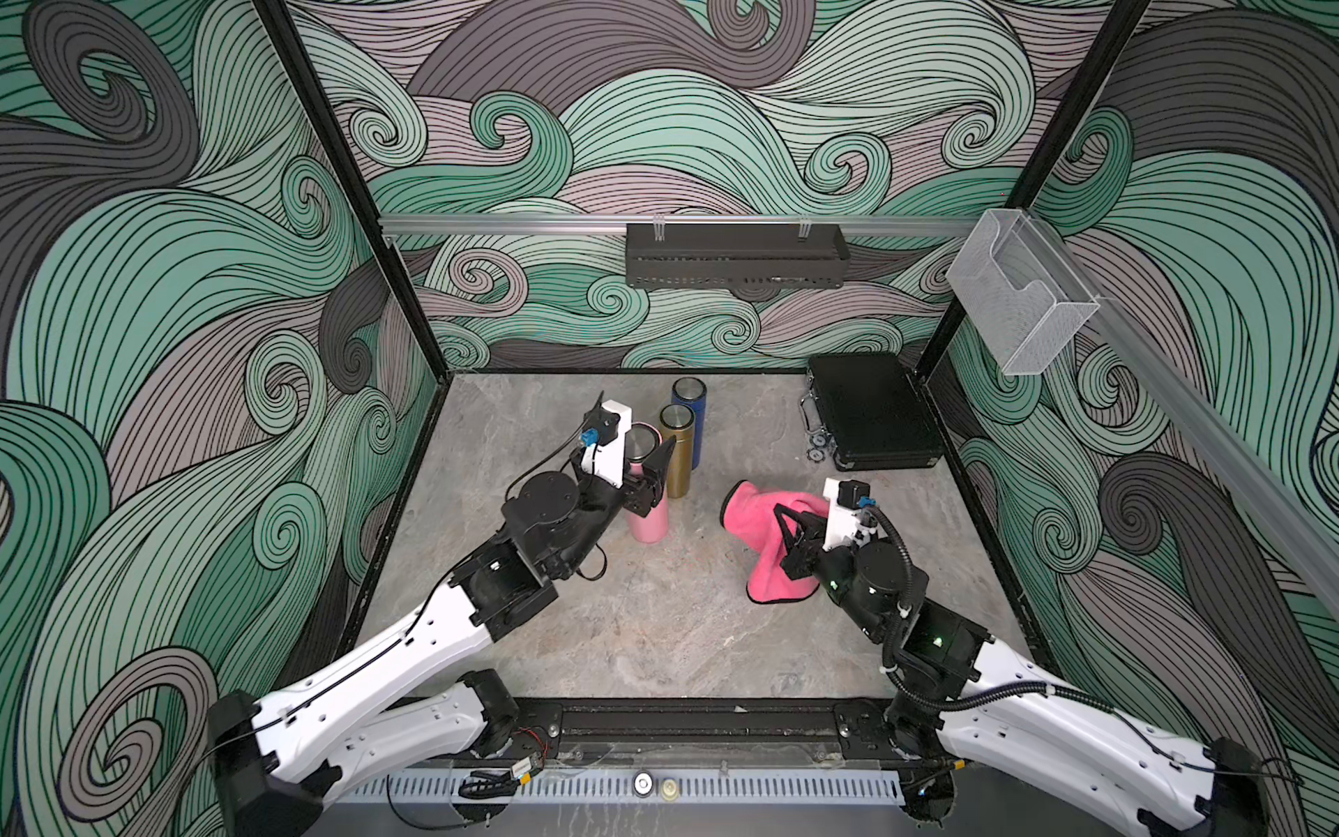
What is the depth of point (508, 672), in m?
0.81
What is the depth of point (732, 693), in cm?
78.7
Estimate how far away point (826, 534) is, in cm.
63.4
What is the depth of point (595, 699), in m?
0.79
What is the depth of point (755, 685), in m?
0.79
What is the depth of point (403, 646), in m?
0.45
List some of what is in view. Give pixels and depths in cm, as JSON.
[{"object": "blue thermos", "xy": [690, 391], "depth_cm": 90.2}, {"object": "metal rings on case", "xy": [822, 446], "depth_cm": 109.2}]
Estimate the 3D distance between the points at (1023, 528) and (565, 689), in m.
0.87
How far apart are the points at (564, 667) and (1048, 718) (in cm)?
62.7
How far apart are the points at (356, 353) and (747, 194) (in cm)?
78.7
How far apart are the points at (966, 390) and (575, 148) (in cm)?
95.2
